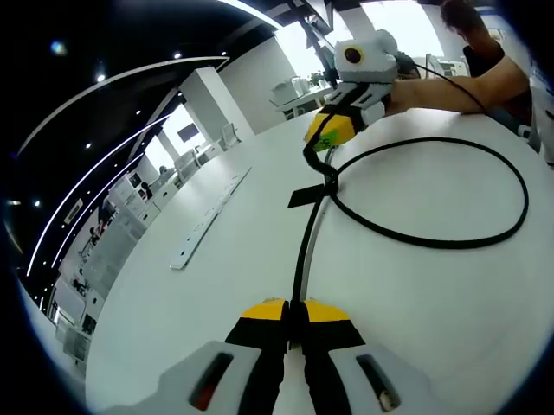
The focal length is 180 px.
Not the pixel distance, the real one: how far is point (386, 70) from the dark flat strip seen at (305, 196)? Answer: Around 8in.
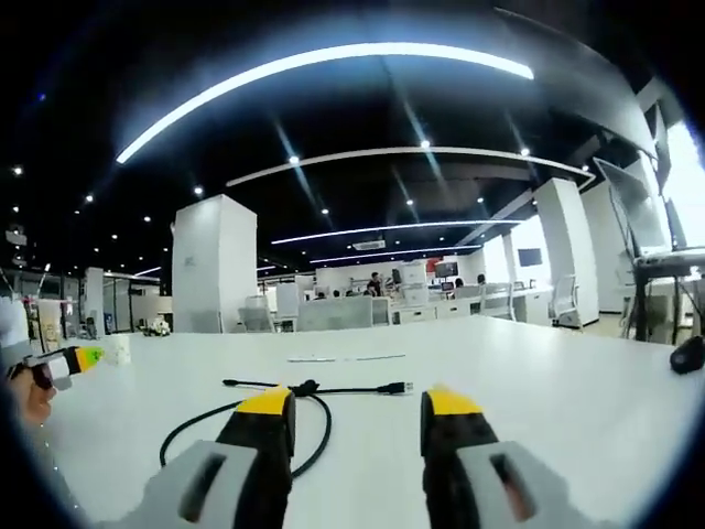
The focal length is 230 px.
Not the pixel distance, the real one: how far is point (317, 112) from point (231, 410)? Answer: Around 111in.
